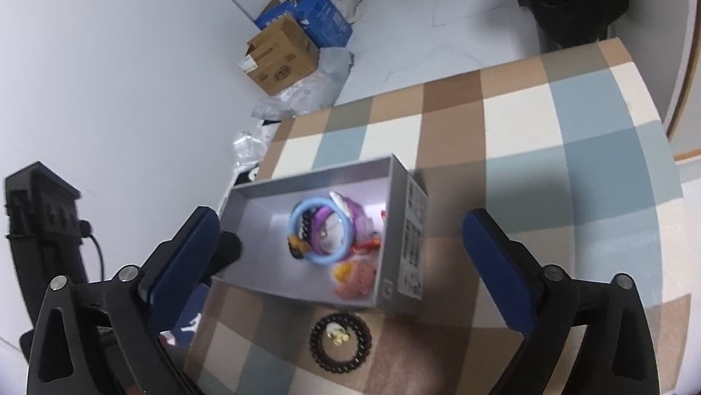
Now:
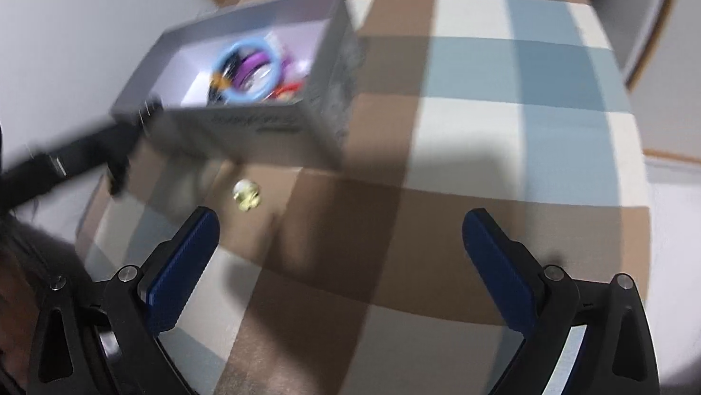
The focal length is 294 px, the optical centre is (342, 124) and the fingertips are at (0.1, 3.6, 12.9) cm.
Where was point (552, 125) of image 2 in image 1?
[606, 241]
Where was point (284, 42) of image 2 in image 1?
[349, 197]
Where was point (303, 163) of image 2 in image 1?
[386, 313]
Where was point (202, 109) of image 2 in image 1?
[295, 299]
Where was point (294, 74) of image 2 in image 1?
[365, 232]
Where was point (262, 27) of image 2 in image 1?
[324, 186]
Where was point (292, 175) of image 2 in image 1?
[378, 321]
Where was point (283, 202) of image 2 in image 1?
[373, 348]
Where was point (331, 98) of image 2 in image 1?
[403, 271]
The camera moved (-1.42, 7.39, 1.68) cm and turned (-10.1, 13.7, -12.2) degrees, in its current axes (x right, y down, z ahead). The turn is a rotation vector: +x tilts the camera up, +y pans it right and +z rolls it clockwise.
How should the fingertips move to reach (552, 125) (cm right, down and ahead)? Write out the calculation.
Match in image 1: (606, 241)
Lens distortion: too large to triangulate
Depth by eye ~ 14.0 cm
Right of the camera ~ 12.2 cm
Down from the camera ~ 0.1 cm
From the fingertips = (right, down, depth) - fingertips = (12.2, 0.1, 14.0) - (0.1, 3.6, 12.9) = (12.1, -3.5, 1.1) cm
Would closing now pinch that exact spot? no
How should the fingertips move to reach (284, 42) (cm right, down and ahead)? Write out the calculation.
Match in image 1: (349, 197)
Lens distortion: small
Without the rotation = (349, 197) rotated by (10.1, -13.7, 12.2) degrees = (269, 137)
Parallax in y = 137 - 42 = 95 px
Pixels from centre = 137 - 124 = 13 px
Depth = (focal length * move down - pixels from centre * move ahead) / parallax = (294 * 7.39 - 13 * 1.68) / 95 = (2172.66 - 21.84) / 95 = 2150.82 / 95 = 22.6 cm
Right of the camera ~ -4.6 cm
Down from the camera ~ -6.6 cm
From the fingertips = (right, down, depth) - fingertips = (-4.6, -6.6, 22.6) - (0.1, 3.6, 12.9) = (-4.7, -10.2, 9.7) cm
Would closing now pinch that exact spot? no
